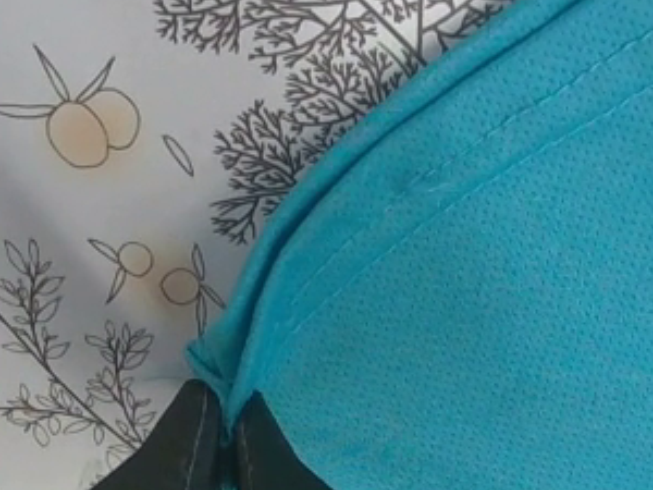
pixel (249, 166) distance to camera (mm) ... 137
camera depth of pixel (549, 371) (mm) ... 151
spatial distance pixel (112, 99) to pixel (549, 371) (mm) ... 86
measured distance pixel (96, 103) to pixel (38, 260) (mm) ... 29
depth to pixel (399, 181) (mm) ... 138
